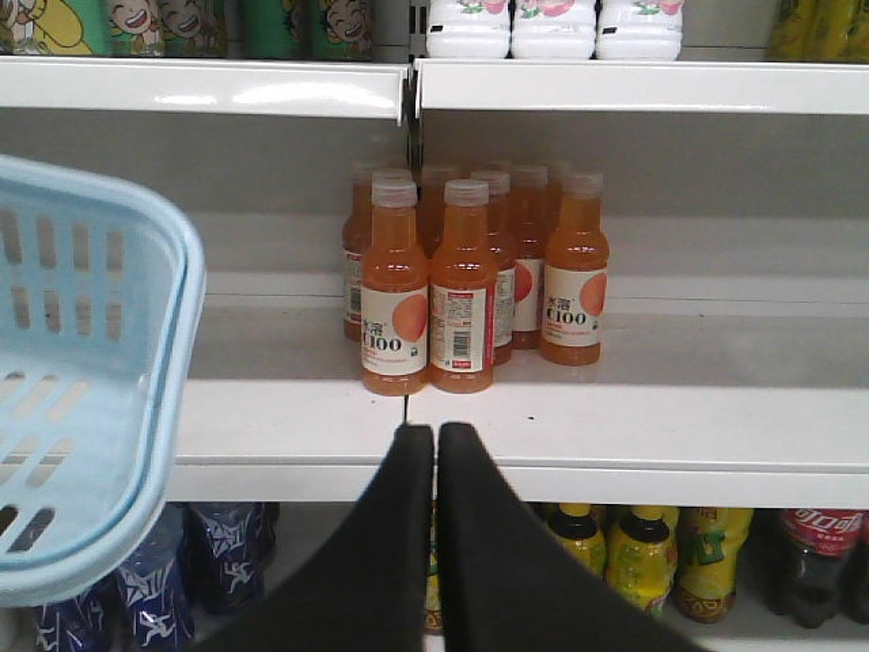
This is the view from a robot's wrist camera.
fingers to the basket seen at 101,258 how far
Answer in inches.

11.4 in.

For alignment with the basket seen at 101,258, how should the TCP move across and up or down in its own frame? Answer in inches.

6.6 in left, then 1.2 in down.

